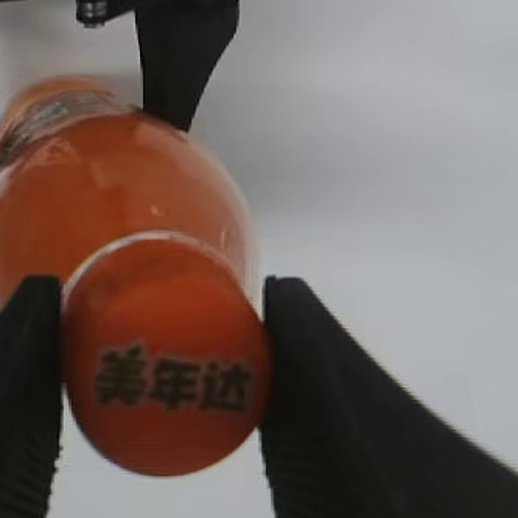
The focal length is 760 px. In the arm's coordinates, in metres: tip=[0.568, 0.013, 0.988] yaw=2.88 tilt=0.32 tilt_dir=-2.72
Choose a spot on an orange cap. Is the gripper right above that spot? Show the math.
Orange cap: at (167, 377)
Where the gripper would land: (165, 340)
Gap right in the picture ≈ -0.005 m
Gap up in the picture ≈ 0.002 m
Picture right, in the arm's axes = (cos(yaw), sin(yaw)) = (cos(2.88), sin(2.88)) = (-0.966, 0.259)
Picture up, in the arm's axes = (-sin(yaw), cos(yaw)) = (-0.259, -0.966)
Move = gap right × picture right + gap up × picture up = -0.005 × (-0.966, 0.259) + 0.002 × (-0.259, -0.966) = (0.004, -0.003) m
Goal = tip + move = (0.568, 0.013) + (0.004, -0.003) = (0.572, 0.010) m
Distance to move = √(0.004² + (-0.003)²) = 0.005 m
Lined up (within 0.02 m)? 0.005 < 0.02, so yes
